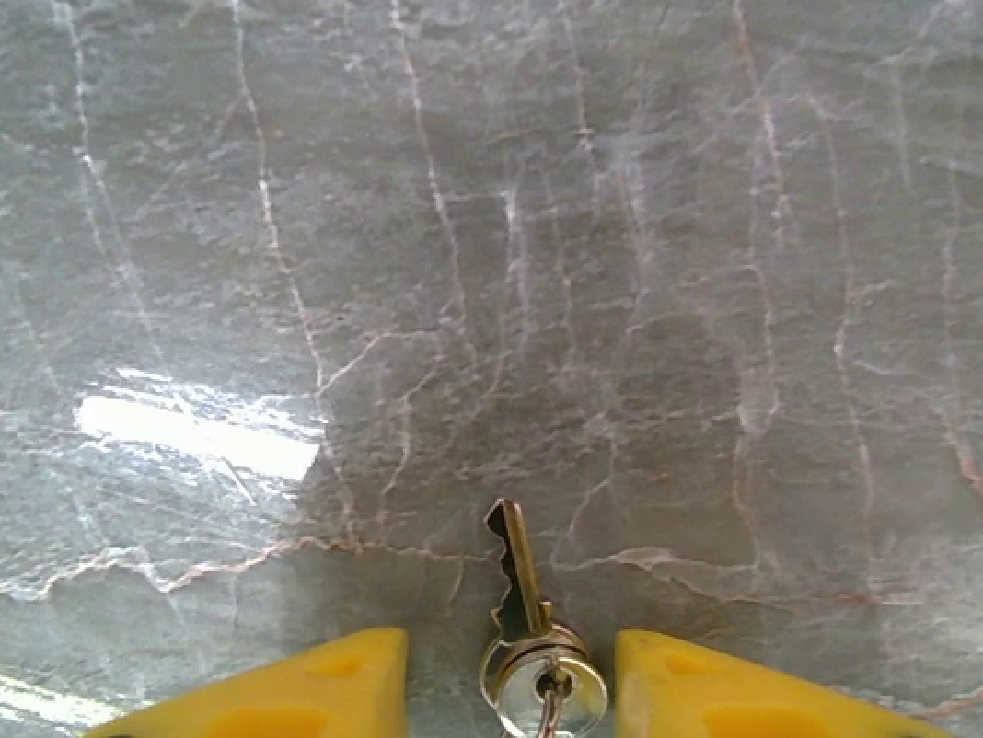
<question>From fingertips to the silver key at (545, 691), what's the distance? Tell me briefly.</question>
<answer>Measured from the fingertips, the silver key at (545, 691) is 6 millimeters away.</answer>
